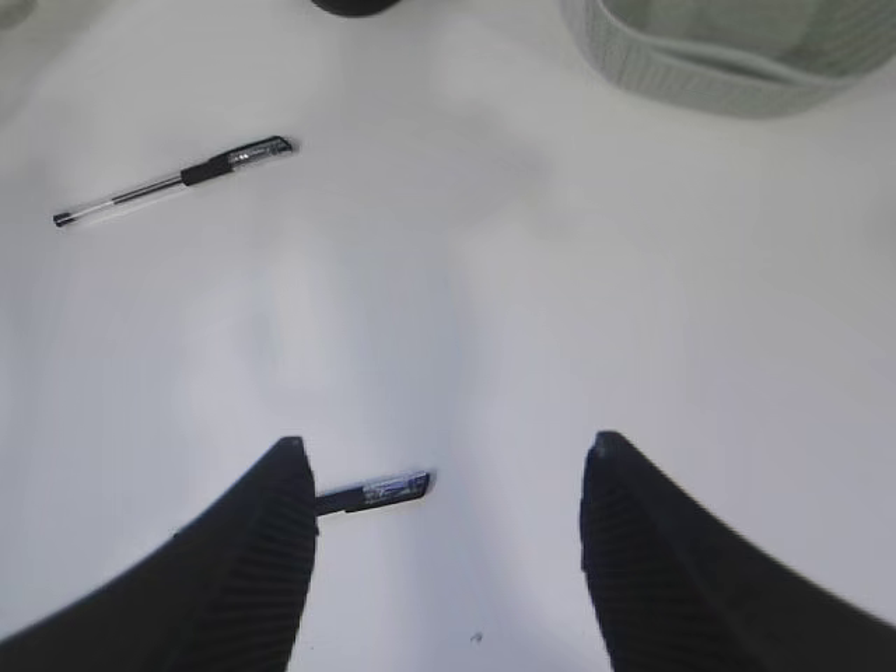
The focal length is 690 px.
Align with the pen at pixel (249, 154): left or right?
(A) right
(B) left
B
How much farther forward along the gripper's axis is the pen at pixel (249, 154) than the fingertips?
(A) 54.0 centimeters
(B) 31.8 centimeters
B
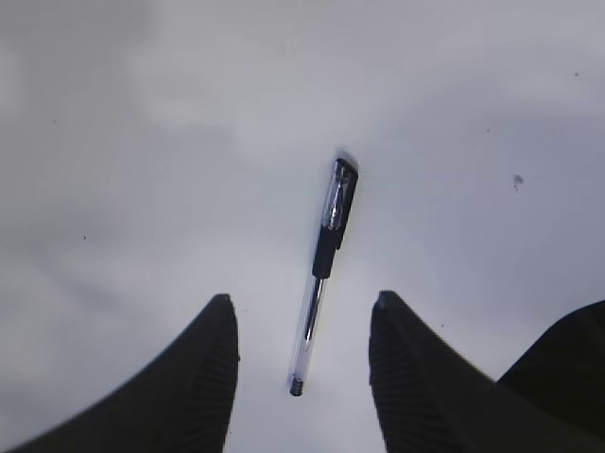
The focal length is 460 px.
Align with the pen at pixel (341, 189): left or right?
(A) left
(B) right
B
How much farther forward along the gripper's axis is the pen at pixel (341, 189) than the fingertips?
(A) 6.9 centimeters
(B) 12.3 centimeters
B
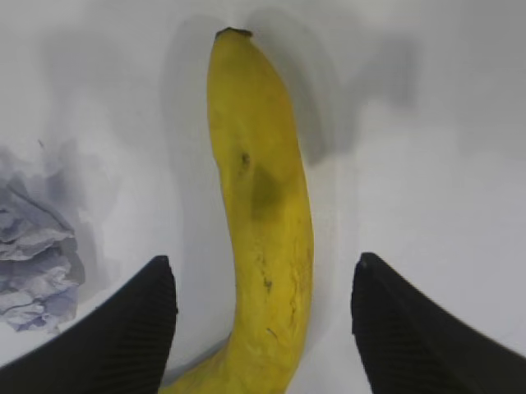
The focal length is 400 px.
How much farther forward along the gripper's axis is the banana at pixel (251, 118) than the fingertips?
(A) 4.0 centimeters
(B) 7.5 centimeters
A
